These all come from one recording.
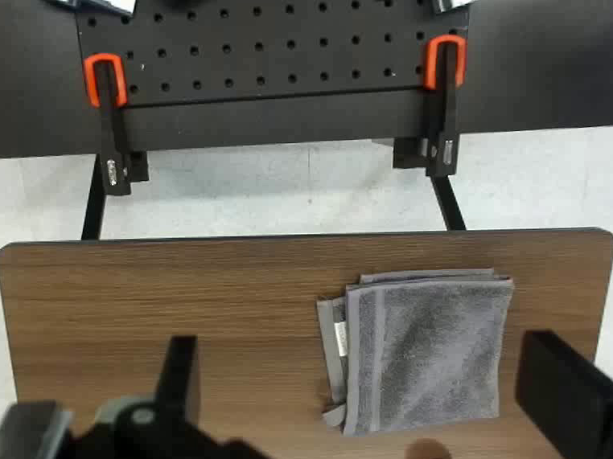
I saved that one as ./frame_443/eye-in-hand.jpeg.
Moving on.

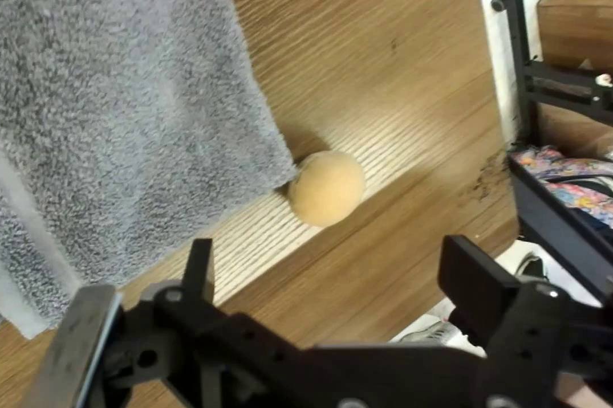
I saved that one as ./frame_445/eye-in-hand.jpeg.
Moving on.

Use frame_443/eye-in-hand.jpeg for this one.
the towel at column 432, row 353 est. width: 175 millimeters.
